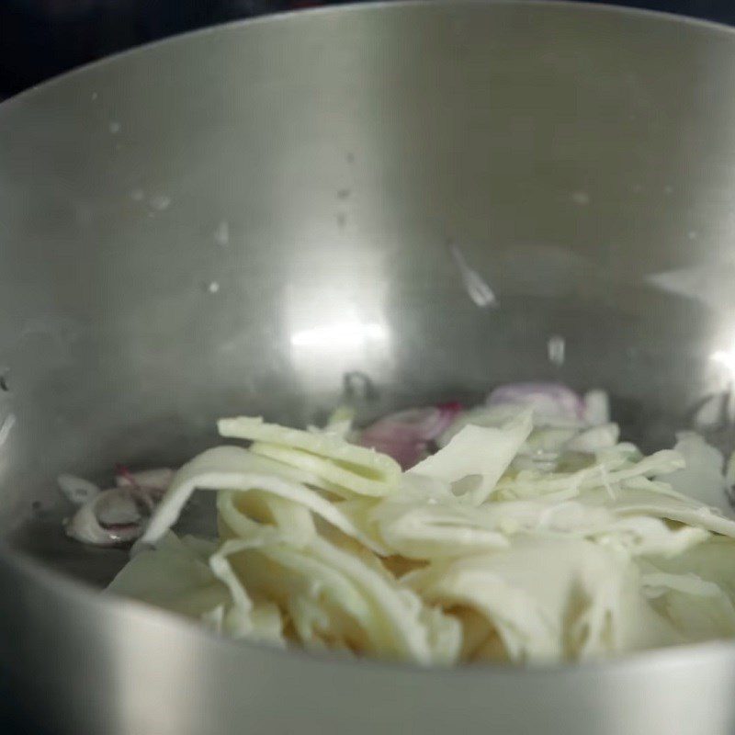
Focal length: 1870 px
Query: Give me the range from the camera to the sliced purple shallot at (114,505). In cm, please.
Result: about 47.8 cm
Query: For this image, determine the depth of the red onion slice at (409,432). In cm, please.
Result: about 50.3 cm
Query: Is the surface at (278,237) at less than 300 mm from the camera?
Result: no
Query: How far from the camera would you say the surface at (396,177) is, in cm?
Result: about 51.9 cm
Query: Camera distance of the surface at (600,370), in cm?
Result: about 51.8 cm
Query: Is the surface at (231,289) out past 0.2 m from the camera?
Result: yes
